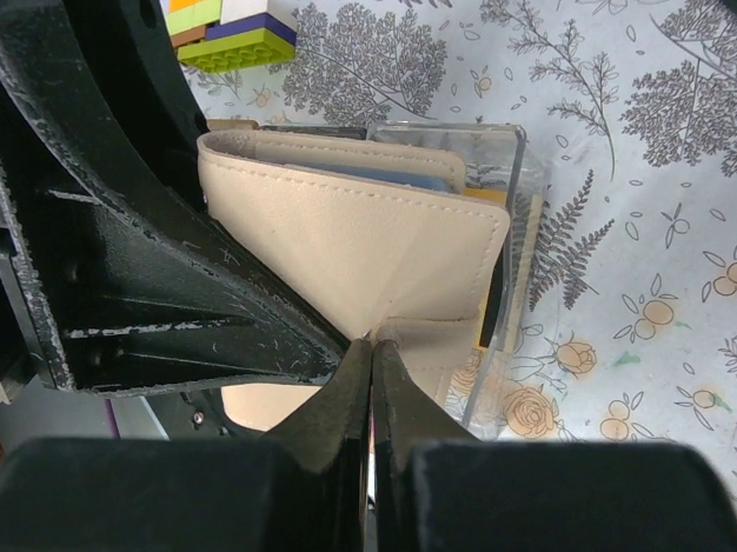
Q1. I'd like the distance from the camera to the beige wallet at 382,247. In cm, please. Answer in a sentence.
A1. The z-distance from the camera to the beige wallet at 382,247 is 13.2 centimetres.

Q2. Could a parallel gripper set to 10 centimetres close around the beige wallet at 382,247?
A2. yep

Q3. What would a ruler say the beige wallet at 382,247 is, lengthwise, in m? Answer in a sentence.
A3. At full length, the beige wallet at 382,247 measures close to 0.079 metres.

